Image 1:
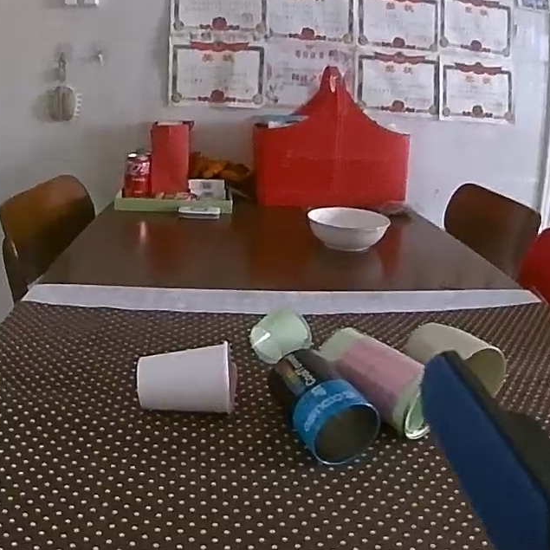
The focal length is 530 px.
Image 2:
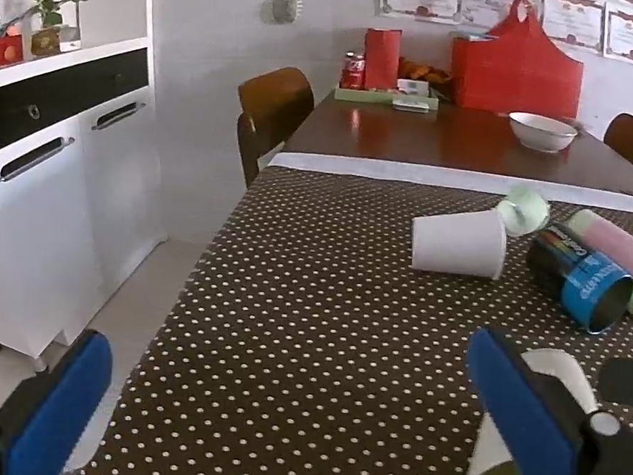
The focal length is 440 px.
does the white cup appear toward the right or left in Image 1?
Left.
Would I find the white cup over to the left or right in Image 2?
Right.
